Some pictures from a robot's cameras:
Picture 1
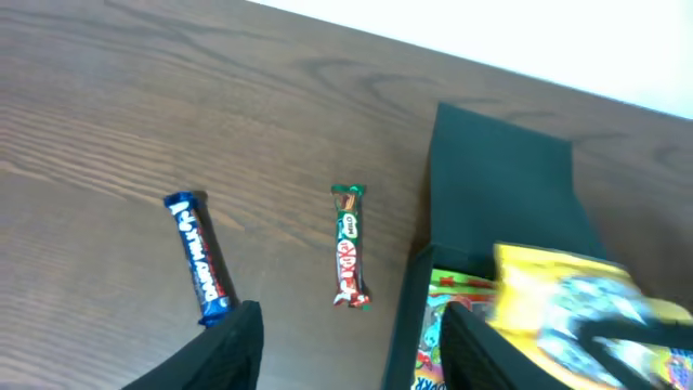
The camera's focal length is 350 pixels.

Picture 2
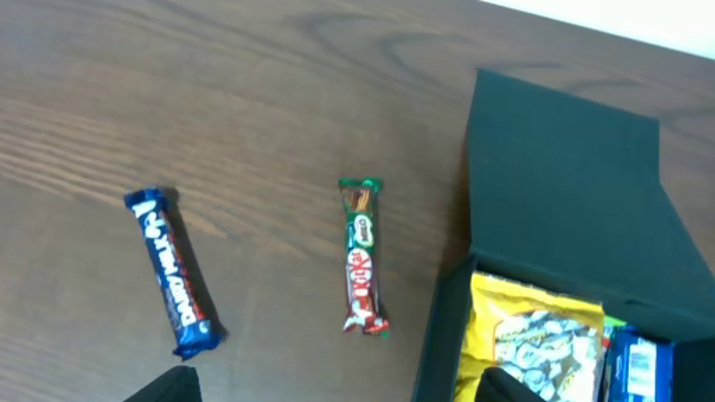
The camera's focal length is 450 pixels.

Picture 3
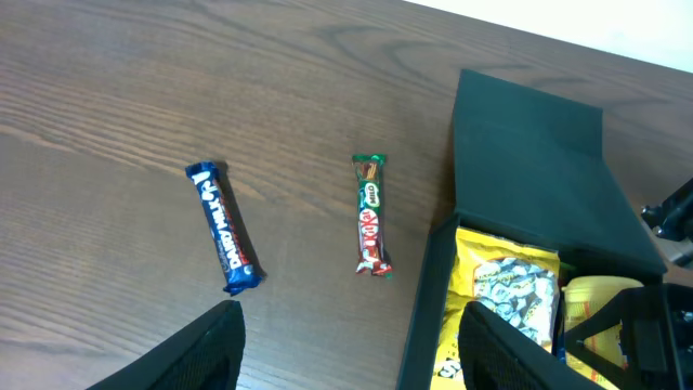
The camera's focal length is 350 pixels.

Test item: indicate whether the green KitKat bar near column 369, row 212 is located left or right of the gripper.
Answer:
Right
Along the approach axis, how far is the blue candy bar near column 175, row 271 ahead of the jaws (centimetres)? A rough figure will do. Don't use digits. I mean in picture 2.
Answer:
Twenty-three centimetres
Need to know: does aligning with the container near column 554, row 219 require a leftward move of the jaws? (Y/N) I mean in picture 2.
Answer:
N
